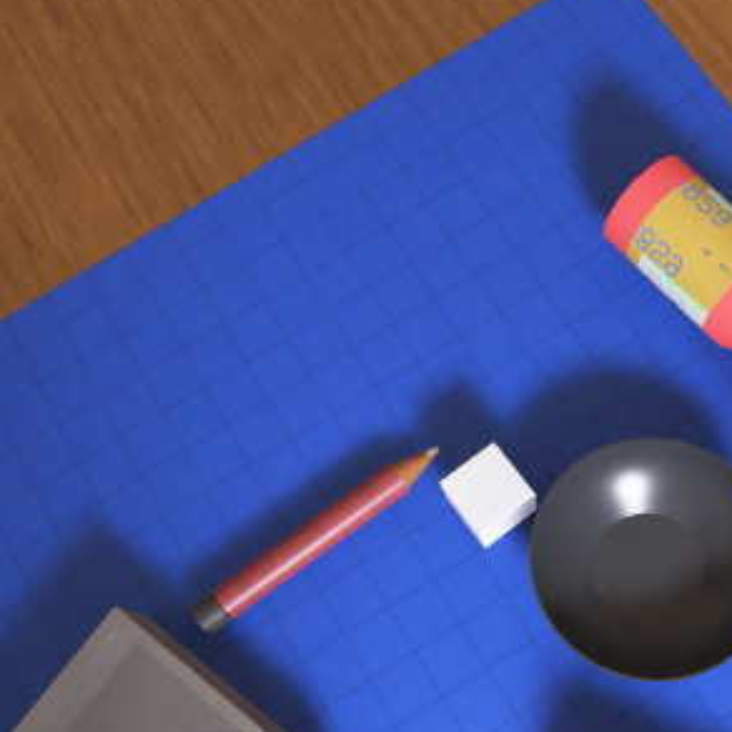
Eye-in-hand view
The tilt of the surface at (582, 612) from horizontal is 36°.
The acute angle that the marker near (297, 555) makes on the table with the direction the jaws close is 36°.
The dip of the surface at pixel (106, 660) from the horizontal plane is 88°.
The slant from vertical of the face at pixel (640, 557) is 90°.
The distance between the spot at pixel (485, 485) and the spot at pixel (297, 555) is 9 cm.
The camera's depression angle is 67°.
